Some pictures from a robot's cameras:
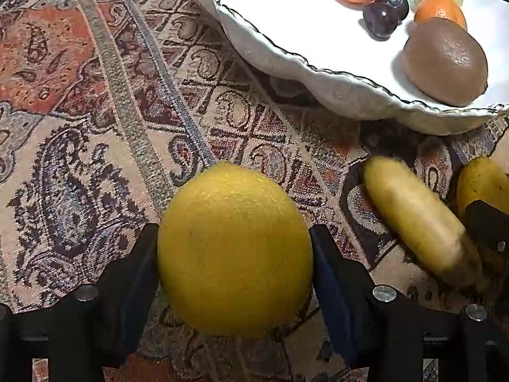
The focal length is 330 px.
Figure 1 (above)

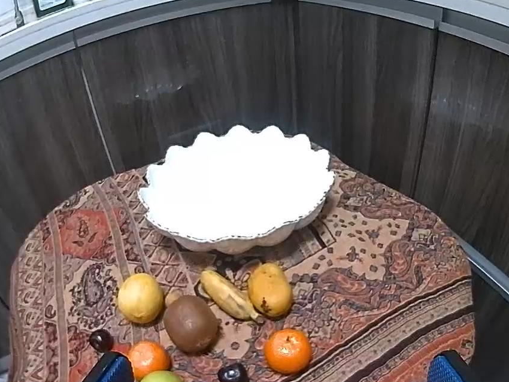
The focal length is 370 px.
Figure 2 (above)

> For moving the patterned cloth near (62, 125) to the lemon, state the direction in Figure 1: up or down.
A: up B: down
B: down
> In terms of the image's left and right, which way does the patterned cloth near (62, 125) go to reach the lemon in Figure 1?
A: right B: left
A: right
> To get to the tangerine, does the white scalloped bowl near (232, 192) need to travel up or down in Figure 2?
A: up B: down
B: down
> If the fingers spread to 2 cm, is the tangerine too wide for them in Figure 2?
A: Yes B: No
A: Yes
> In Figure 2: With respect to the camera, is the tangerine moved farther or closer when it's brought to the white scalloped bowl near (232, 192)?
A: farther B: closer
A: farther
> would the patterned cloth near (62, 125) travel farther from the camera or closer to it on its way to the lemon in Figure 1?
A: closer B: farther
A: closer
